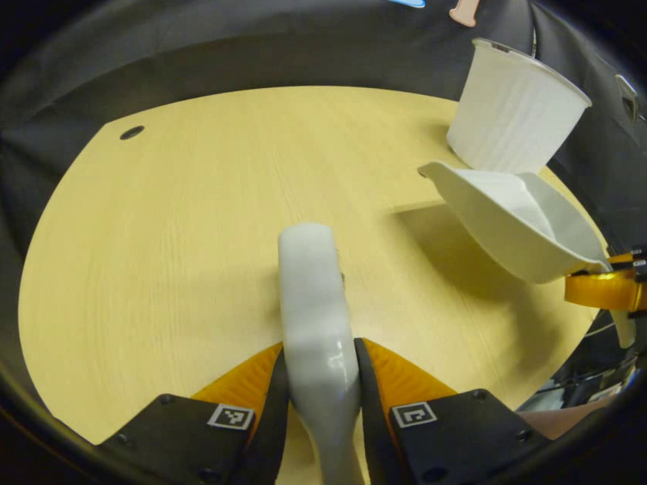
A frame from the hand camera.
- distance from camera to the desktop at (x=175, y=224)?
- Approximately 25.5 cm.
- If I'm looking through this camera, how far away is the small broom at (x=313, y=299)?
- Approximately 13.4 cm.
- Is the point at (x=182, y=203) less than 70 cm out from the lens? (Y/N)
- Y.
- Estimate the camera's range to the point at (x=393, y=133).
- Approximately 42.5 cm.
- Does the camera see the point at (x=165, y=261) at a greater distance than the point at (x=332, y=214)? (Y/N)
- N.
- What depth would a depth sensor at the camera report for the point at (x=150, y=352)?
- Approximately 16.8 cm.
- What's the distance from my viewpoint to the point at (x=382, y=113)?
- Approximately 48.2 cm.
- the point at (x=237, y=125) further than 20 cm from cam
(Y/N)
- Y.
